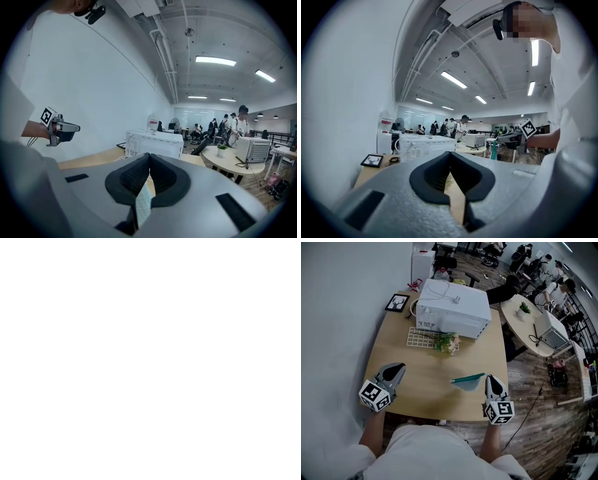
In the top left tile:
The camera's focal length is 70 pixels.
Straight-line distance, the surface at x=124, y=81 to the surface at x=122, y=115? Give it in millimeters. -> 566 mm
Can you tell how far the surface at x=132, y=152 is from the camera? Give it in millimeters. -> 546 mm
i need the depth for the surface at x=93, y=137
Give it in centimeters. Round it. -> 66 cm
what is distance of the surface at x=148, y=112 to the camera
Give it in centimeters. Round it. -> 195 cm
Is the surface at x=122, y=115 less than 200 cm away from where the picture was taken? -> Yes
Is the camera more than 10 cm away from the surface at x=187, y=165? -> No
